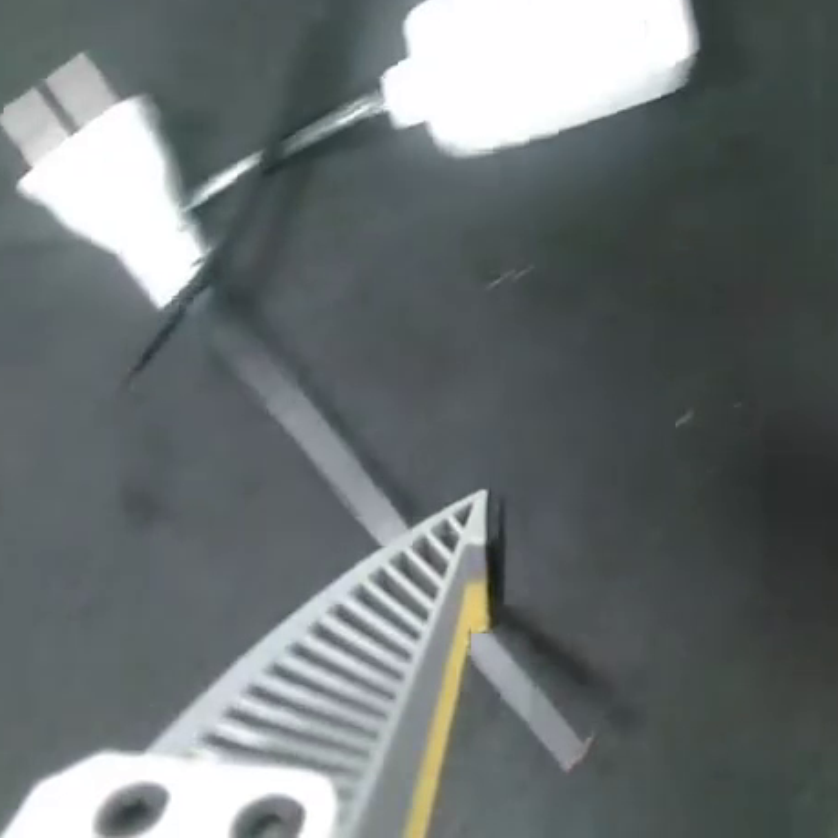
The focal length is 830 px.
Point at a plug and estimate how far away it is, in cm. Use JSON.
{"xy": [94, 148], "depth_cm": 19.3}
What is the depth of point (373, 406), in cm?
18.7
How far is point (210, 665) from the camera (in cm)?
19.1
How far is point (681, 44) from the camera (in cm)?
16.4
